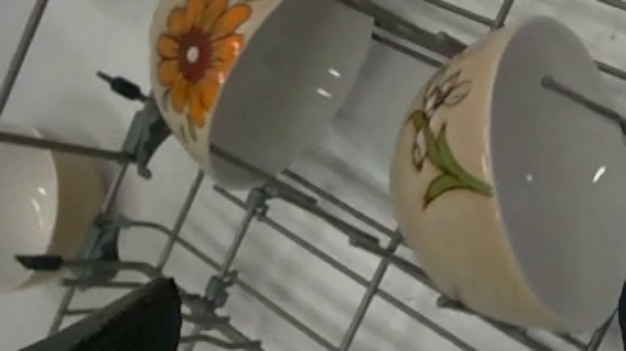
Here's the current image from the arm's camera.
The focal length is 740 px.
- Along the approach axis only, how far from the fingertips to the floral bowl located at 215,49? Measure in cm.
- 14.3 cm in the pointing direction.
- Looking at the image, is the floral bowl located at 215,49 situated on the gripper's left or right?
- Left.
